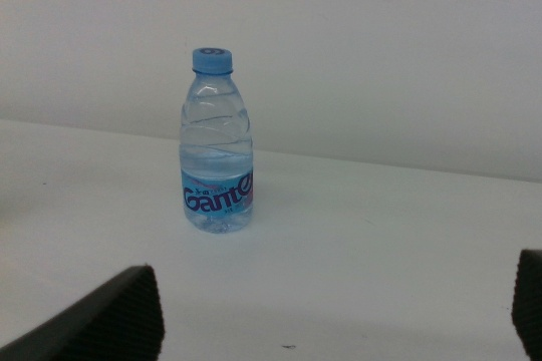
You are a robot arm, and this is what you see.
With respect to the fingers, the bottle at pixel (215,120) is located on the left.
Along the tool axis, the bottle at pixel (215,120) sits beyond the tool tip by 27.3 centimeters.
